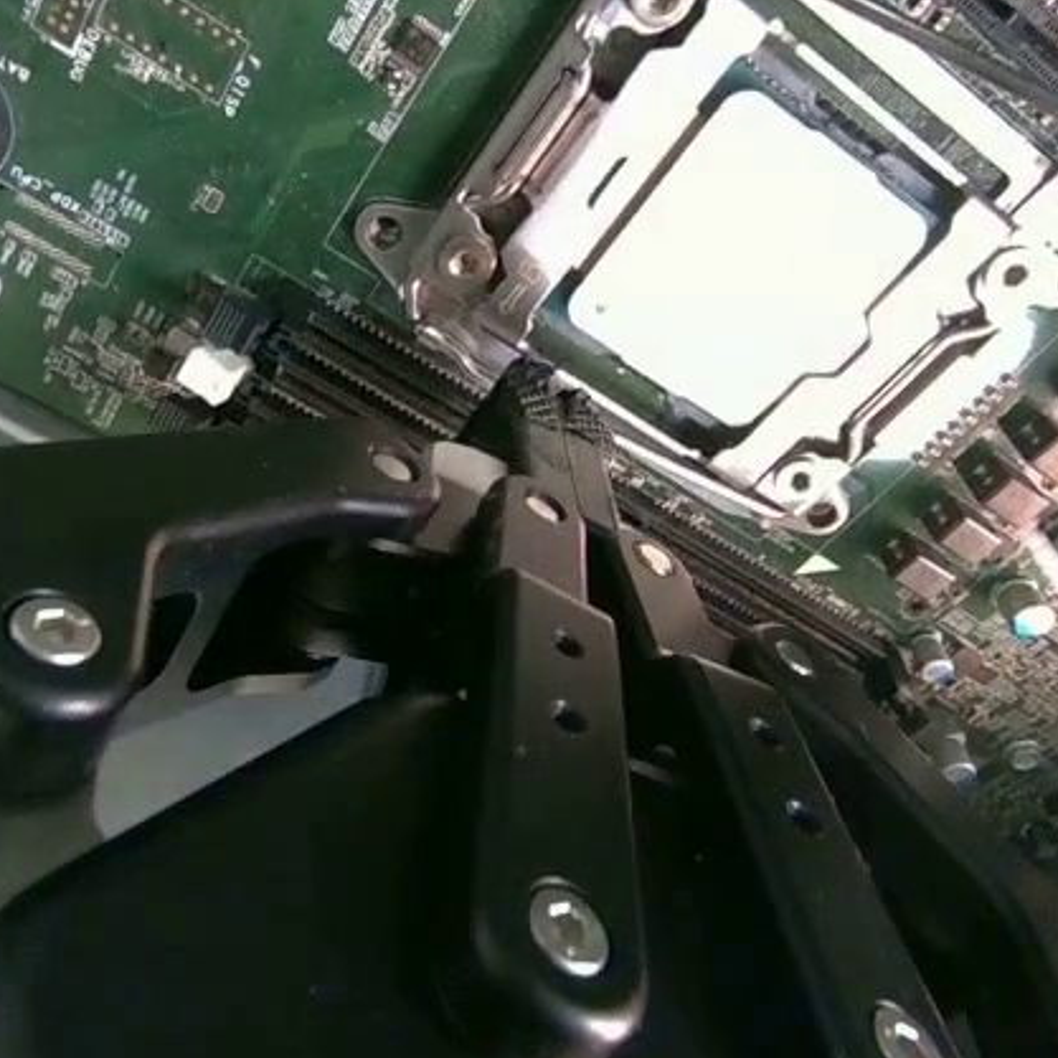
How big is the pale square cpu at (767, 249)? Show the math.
True size ≈ 4.3 cm
Opposite edges: (665, 388), (842, 150)
Apparent size = √((842 − 665)² + (388 − 150)²) = 297 px
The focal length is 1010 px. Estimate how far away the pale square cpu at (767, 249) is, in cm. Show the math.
Distance from the camera = focal length × true size ÷ apparent size = 1010 × 4.3 ÷ 297 = 14.6 cm
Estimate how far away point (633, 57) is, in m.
0.138
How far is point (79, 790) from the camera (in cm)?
7.1
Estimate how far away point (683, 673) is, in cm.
9.9
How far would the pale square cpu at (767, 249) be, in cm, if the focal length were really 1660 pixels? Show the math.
Distance from the camera = focal length × true size ÷ apparent size = 1660 × 4.3 ÷ 297 = 24.0 cm
